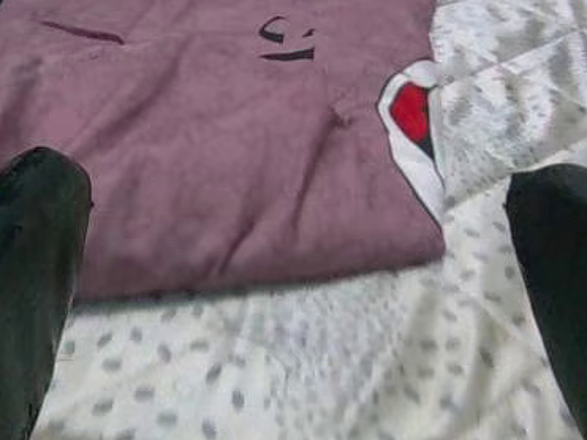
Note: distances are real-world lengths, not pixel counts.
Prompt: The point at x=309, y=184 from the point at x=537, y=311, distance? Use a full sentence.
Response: In the real scene, the point at x=309, y=184 and the point at x=537, y=311 are separated by 22.4 centimeters, point to point.

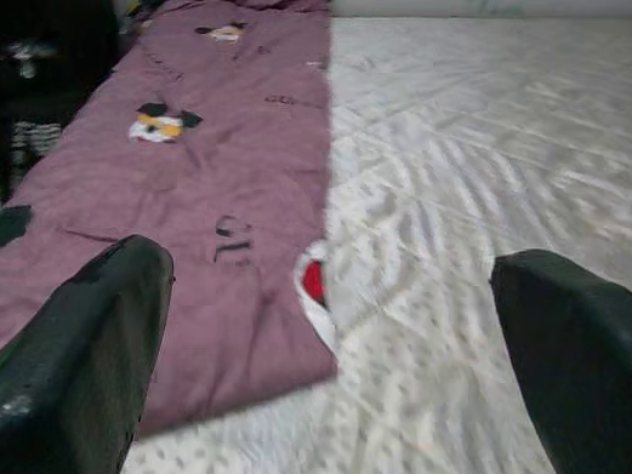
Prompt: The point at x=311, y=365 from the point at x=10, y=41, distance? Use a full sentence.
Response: In the real scene, the point at x=311, y=365 and the point at x=10, y=41 are separated by 106.3 centimeters, point to point.

